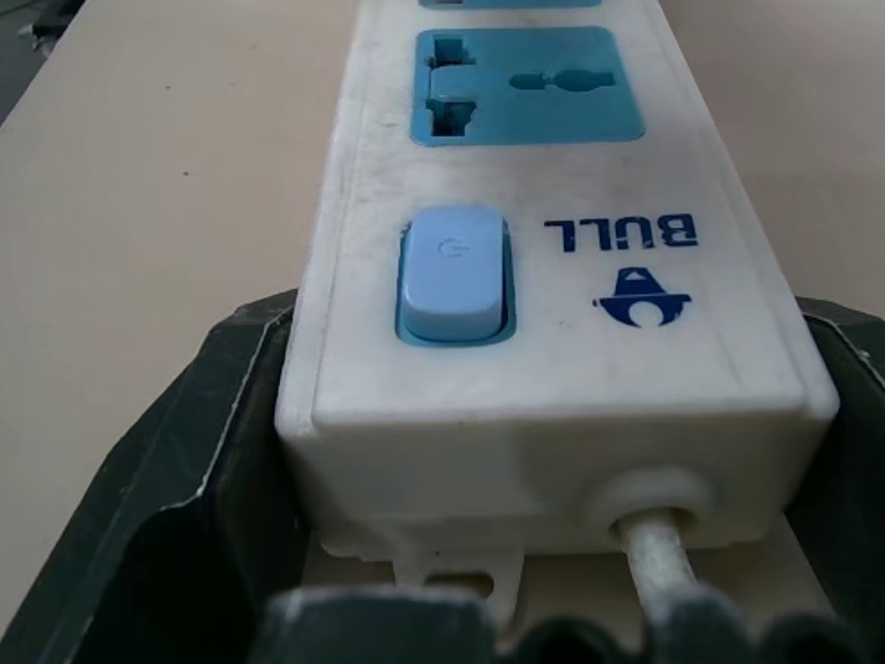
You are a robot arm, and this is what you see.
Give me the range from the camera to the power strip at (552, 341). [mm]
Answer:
Approximately 71 mm.
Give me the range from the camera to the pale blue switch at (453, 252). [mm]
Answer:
Approximately 75 mm.
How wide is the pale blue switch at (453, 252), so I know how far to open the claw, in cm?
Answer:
I'd estimate 1.0 cm.
